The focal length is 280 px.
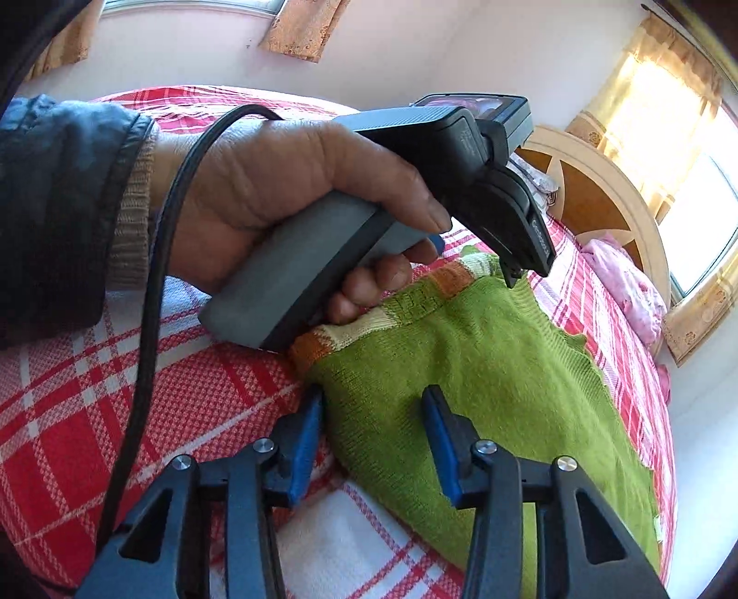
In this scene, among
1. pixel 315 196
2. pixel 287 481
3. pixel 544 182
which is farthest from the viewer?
pixel 544 182

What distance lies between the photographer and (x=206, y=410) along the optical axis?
0.095 meters

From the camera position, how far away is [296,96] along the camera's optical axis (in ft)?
1.773

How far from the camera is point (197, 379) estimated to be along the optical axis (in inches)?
3.95

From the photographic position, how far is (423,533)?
0.298 ft

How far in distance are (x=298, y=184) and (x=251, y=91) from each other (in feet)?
2.048

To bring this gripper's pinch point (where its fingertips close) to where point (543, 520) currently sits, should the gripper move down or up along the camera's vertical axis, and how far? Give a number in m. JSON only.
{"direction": "down", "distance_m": 0.021}

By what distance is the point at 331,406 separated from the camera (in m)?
0.112

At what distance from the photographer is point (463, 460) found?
0.071 meters

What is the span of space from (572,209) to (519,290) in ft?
5.045

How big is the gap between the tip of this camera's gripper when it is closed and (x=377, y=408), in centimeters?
1.8

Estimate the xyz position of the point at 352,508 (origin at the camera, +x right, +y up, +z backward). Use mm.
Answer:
(-7, -76, -94)

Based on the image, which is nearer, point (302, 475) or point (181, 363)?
point (302, 475)

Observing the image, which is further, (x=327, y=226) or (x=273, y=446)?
(x=327, y=226)

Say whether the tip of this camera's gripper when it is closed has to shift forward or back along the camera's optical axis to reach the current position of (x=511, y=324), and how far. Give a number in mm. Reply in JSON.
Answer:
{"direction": "forward", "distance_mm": 55}

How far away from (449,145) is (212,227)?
9.2 centimetres

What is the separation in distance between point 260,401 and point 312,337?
0.118 ft

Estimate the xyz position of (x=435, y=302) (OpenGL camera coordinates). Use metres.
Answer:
(0.039, 0.009, -0.167)

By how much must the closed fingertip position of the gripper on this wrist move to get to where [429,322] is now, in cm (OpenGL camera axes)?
(3.1, 3.4, -2.6)

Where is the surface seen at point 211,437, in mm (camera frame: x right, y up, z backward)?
(-62, -46, -90)

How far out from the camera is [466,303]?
17.6 cm

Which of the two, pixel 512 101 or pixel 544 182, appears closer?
pixel 512 101

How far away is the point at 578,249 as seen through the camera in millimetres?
1060

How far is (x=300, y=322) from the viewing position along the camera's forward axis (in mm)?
116

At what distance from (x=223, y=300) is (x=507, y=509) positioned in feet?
0.361

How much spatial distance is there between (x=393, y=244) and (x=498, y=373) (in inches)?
3.57

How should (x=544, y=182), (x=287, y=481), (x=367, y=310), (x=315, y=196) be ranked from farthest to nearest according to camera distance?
(x=544, y=182) → (x=367, y=310) → (x=315, y=196) → (x=287, y=481)
